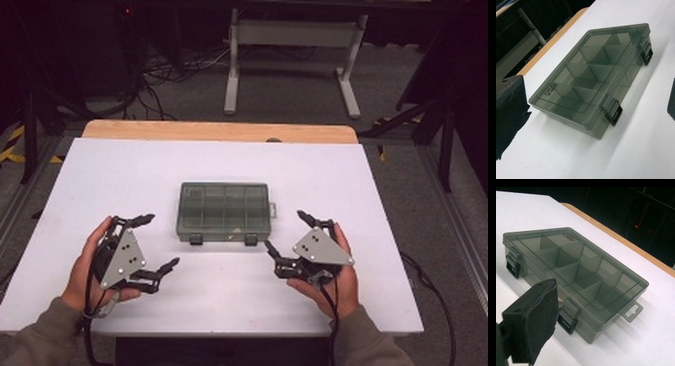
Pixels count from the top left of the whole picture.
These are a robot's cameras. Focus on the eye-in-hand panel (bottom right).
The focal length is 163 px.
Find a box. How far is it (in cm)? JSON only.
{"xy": [576, 274], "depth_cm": 26.3}
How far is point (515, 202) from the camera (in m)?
0.462
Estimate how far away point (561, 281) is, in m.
0.200
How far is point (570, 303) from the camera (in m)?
0.182
